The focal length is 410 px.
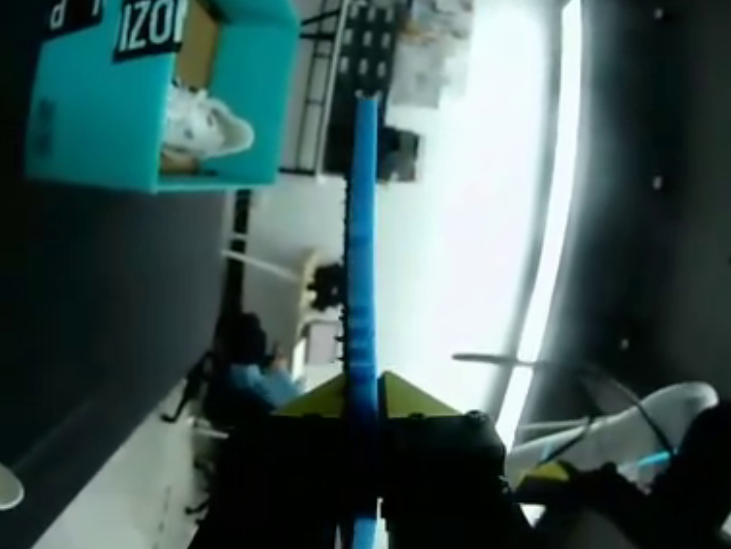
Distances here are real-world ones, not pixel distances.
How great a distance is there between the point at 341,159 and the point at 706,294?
269.9 centimetres

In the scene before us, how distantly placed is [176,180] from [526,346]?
126.98 inches

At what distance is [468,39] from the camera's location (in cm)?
283.5

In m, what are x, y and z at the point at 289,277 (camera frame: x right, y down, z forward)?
(-0.602, 0.029, 3.199)

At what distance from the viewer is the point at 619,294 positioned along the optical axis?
2923 mm

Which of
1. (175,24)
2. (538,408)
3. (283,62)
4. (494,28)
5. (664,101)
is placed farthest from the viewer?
(538,408)

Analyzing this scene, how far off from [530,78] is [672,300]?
213.6 centimetres

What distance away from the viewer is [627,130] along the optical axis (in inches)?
103.69

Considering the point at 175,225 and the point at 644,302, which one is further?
the point at 644,302

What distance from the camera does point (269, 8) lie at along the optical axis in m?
0.512

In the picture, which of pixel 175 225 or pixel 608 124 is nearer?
pixel 175 225

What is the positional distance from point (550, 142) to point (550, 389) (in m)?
2.132

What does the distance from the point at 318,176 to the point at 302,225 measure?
1.776 feet

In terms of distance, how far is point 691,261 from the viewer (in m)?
2.191

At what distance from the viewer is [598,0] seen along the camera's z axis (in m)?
2.368

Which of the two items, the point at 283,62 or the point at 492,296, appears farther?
the point at 492,296

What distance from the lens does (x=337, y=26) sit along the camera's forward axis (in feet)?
7.769

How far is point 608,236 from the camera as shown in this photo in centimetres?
284.9

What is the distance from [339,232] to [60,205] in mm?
2820

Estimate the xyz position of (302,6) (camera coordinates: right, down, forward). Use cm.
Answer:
(-52.7, -216.0, 278.2)

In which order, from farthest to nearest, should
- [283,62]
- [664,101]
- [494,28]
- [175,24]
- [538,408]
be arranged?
1. [538,408]
2. [494,28]
3. [664,101]
4. [283,62]
5. [175,24]

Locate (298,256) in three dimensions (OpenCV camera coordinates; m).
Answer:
(-0.523, -0.139, 3.181)

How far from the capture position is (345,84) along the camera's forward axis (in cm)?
255.2
